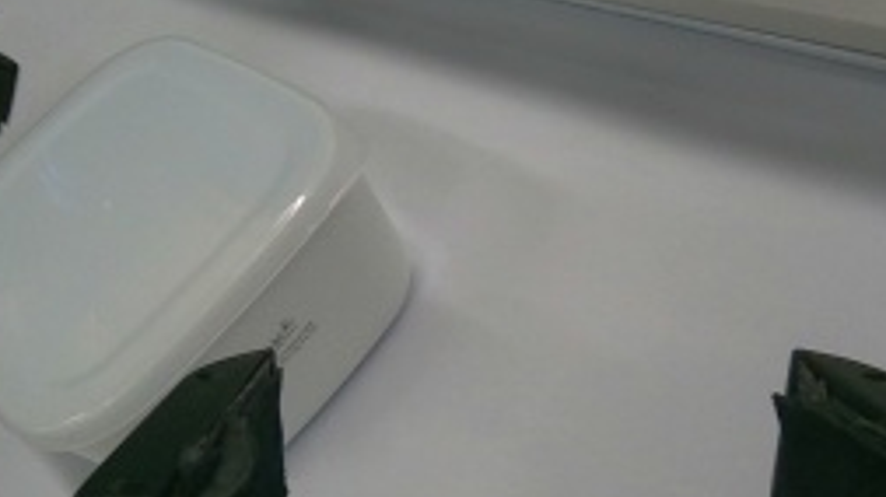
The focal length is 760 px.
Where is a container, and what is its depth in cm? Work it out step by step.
Position in the image: (162, 236)
Edges: (14, 430), (328, 116)
Span in pixels = sqrt((328 - 14)^2 + (430 - 116)^2) = 444 px
Real span: about 10.9 cm
Depth = focal length * real span / span in pixels = 760 * 10.9 / 444 = 18.7 cm
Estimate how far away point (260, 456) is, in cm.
9.1
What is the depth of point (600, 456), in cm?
19.6
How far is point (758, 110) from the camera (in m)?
0.232
